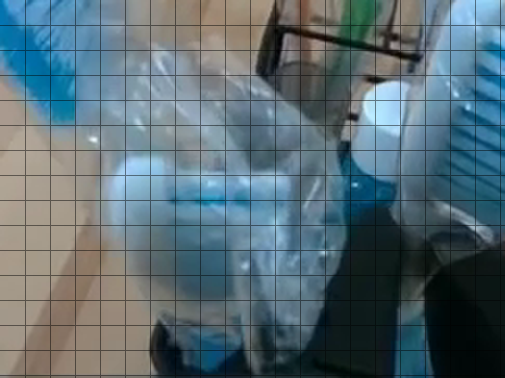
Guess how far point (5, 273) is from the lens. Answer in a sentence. In this image, the depth of point (5, 273) is roughly 308 mm.
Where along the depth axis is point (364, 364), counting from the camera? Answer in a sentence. The estimated depth of point (364, 364) from the camera is 62 mm.
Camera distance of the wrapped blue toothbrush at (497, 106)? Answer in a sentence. The wrapped blue toothbrush at (497, 106) sits 89 mm from the camera.
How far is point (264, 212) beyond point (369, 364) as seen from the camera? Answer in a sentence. From the camera, point (264, 212) is more distant than point (369, 364) by 24 mm.
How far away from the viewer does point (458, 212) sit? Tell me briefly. The camera depth at point (458, 212) is 99 mm.
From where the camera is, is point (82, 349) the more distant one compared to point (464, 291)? yes
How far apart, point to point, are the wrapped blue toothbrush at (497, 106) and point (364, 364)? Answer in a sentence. A string stretched from the wrapped blue toothbrush at (497, 106) to point (364, 364) would measure 45 mm.
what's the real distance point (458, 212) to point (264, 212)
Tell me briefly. The straight-line distance between point (458, 212) and point (264, 212) is 32 mm.
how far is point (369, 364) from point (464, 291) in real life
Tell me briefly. Point (464, 291) and point (369, 364) are 20 mm apart.
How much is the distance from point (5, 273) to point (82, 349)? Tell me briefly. The Euclidean distance from point (5, 273) to point (82, 349) measures 51 mm.
